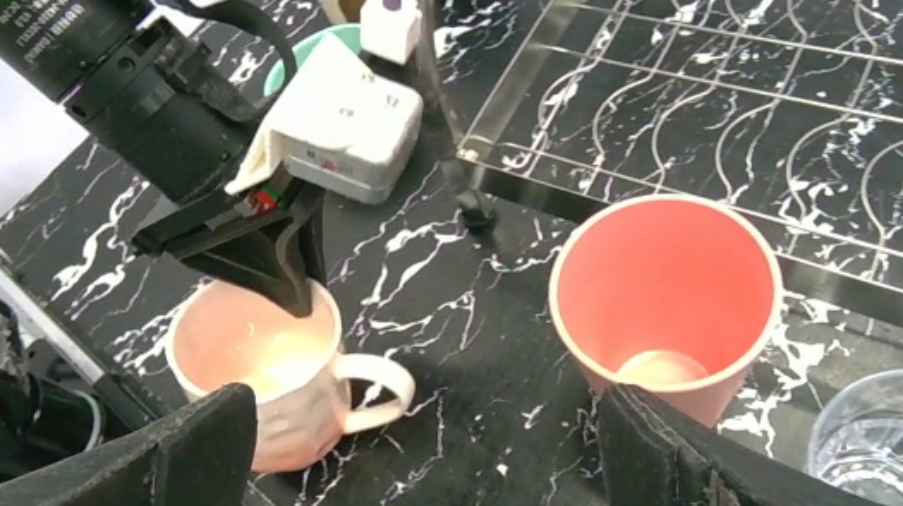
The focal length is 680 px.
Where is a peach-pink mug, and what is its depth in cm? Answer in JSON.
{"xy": [666, 289], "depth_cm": 30.8}
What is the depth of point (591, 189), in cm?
44.6
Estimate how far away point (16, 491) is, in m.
0.085
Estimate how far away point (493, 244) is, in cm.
44.7
